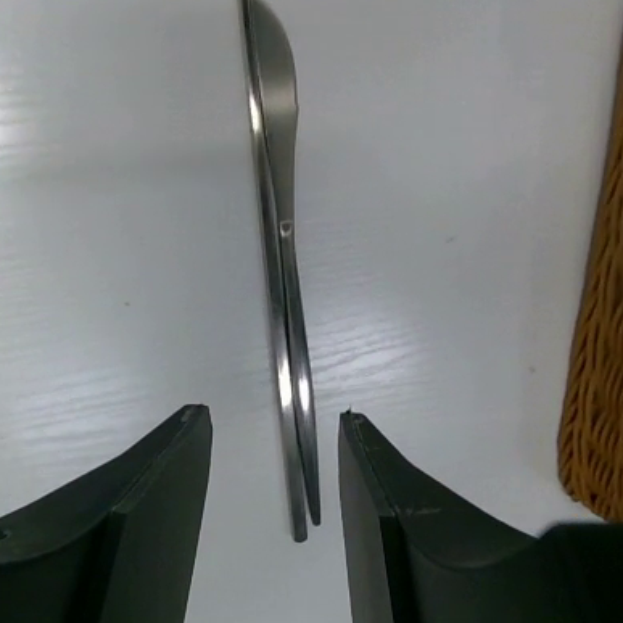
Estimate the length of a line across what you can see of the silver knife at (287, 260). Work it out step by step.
Real size ≈ 21.6 cm
Edges: (263, 1), (313, 524)
Size in pixels = sqrt((313 - 263)^2 + (524 - 1)^2) = 525 px
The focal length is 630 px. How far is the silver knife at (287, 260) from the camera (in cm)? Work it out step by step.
Distance from the camera = focal length * real size / size in pixels = 630 * 21.6 / 525 = 25.9 cm
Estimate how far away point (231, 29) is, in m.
0.21
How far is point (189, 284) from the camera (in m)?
0.24
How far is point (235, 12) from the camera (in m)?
0.21
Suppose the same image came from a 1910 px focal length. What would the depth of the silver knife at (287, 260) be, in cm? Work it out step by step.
Distance from the camera = focal length * real size / size in pixels = 1910 * 21.6 / 525 = 78.6 cm
